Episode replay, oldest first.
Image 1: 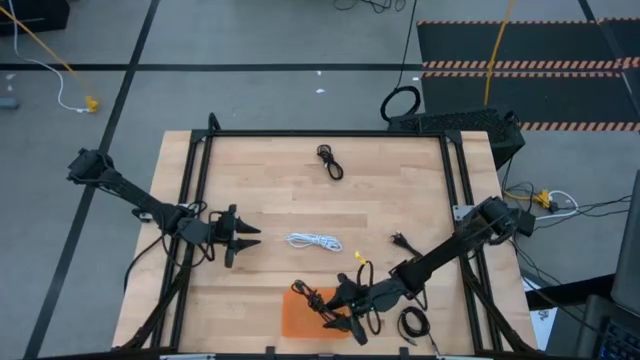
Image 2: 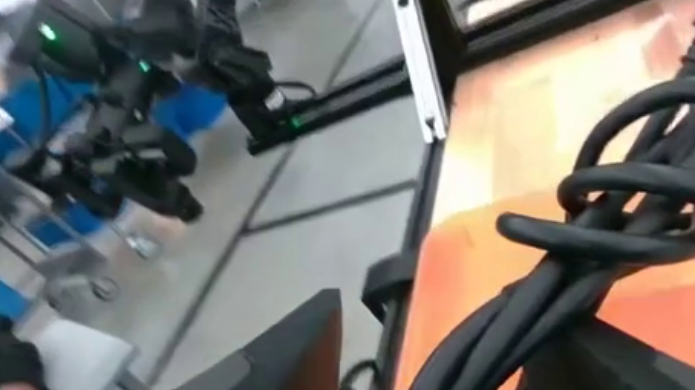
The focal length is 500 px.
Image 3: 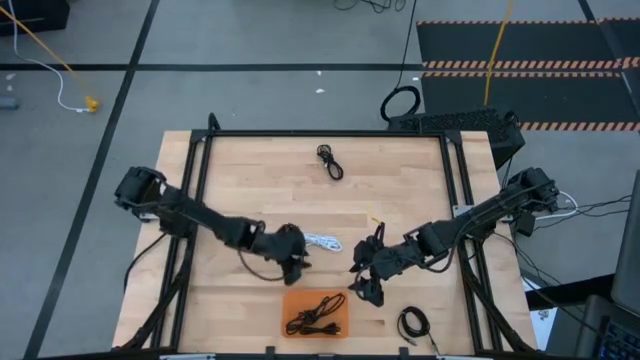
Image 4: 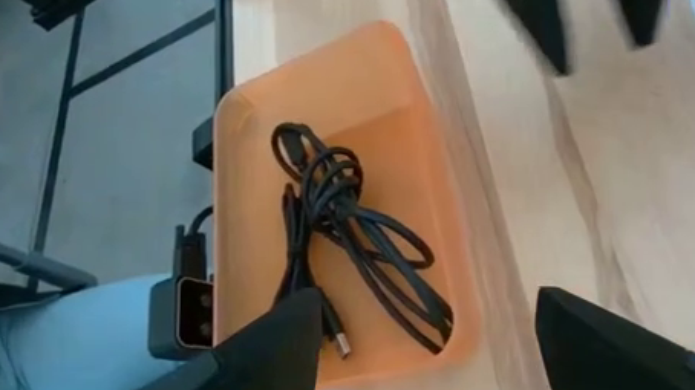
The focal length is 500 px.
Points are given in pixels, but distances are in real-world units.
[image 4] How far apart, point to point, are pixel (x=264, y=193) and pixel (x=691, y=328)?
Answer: 0.24 m
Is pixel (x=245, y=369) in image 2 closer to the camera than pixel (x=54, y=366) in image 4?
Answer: yes
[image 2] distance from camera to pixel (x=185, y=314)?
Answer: 2.07 m
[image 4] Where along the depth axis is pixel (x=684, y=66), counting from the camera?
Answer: 0.24 m
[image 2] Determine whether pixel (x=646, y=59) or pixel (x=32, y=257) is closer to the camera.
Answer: pixel (x=646, y=59)
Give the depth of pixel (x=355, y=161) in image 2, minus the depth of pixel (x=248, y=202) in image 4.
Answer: 1.96 m
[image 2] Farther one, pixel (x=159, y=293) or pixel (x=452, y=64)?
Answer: pixel (x=159, y=293)
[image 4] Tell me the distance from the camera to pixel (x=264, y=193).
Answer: 0.32 m
